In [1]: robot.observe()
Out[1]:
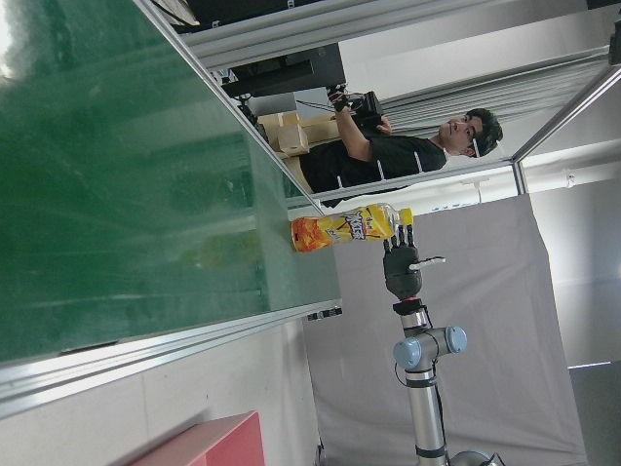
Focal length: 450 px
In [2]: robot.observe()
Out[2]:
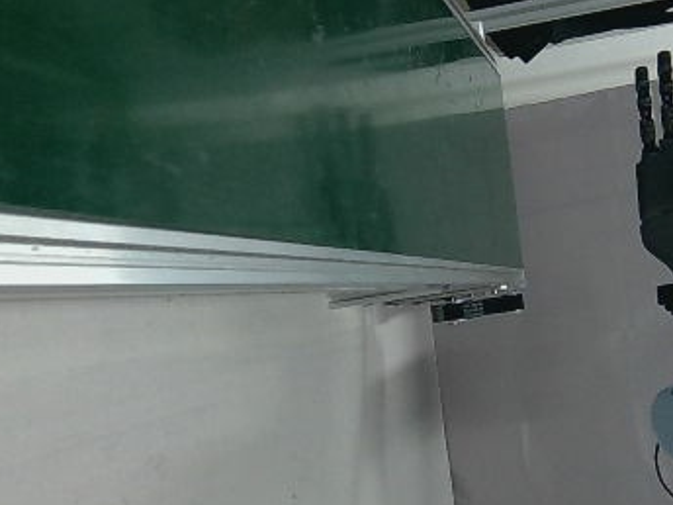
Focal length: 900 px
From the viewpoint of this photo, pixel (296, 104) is 451 mm away.
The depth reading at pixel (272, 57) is 431 mm.
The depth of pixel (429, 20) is 784 mm.
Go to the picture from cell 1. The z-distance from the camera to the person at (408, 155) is 1853 mm.
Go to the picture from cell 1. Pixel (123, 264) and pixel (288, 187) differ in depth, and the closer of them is pixel (123, 264).
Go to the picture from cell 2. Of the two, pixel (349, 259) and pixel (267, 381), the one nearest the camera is pixel (349, 259).
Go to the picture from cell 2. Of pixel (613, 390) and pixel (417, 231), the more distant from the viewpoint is pixel (613, 390).
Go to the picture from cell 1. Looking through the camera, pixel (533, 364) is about 1578 mm away.
